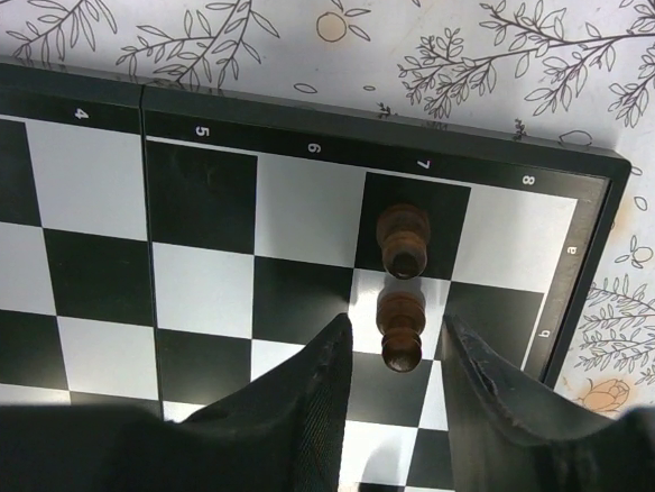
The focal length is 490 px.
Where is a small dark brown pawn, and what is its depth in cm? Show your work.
Position in the image: (402, 316)
Edges: (380, 332), (421, 332)
Apparent size = 421 − 380 = 41 px
Physical size ≈ 1.2 cm
Distance = focal length × physical size / apparent size = 490 × 1.2 / 41 = 14.3 cm
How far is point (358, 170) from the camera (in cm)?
14.1
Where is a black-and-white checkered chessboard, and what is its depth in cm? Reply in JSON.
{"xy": [201, 205], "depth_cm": 14.5}
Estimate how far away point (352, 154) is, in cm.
13.9
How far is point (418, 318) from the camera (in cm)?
15.3
